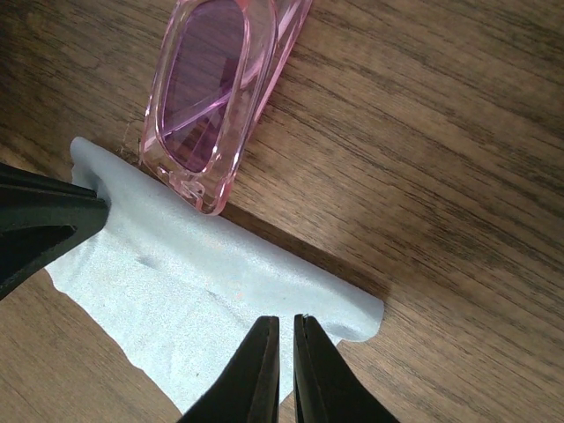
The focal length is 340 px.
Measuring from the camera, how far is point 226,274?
0.447 feet

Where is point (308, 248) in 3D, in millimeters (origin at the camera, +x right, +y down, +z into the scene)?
(10, 14, 125)

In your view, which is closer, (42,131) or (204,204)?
(204,204)

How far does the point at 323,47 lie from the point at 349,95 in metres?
0.02

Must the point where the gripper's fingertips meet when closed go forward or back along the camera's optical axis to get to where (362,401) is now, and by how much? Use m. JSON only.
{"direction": "back", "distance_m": 0.041}

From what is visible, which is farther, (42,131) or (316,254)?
(42,131)

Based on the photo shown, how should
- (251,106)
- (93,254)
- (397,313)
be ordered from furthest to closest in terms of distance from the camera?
(93,254), (397,313), (251,106)

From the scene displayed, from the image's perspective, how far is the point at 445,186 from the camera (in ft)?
0.35

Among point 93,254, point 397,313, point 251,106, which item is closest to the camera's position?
point 251,106

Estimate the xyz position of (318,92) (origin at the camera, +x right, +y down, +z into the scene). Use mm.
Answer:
(13, -40, 115)

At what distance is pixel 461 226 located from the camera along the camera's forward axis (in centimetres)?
10.6

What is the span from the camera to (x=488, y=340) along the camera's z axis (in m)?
0.11

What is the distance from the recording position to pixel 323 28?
4.36 inches

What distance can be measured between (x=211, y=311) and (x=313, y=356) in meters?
0.08

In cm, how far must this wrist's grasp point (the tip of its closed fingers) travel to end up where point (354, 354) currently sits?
4.4

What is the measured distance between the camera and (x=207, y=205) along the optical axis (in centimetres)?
10.9

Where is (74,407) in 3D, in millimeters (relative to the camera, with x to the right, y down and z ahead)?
(-116, 111, 192)

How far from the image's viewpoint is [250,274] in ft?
0.43

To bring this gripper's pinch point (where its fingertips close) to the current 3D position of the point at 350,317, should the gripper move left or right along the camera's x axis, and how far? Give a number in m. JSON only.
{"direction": "right", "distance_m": 0.023}

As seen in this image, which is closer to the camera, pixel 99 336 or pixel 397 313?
pixel 397 313

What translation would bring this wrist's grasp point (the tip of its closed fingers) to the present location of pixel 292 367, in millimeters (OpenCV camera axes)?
(3, 27, 40)

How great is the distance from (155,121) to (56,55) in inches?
3.11

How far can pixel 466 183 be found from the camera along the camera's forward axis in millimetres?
103

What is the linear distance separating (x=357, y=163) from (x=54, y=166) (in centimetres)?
14.5

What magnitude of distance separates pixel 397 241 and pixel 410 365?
0.146 ft

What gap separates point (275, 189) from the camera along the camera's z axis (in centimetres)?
12.6
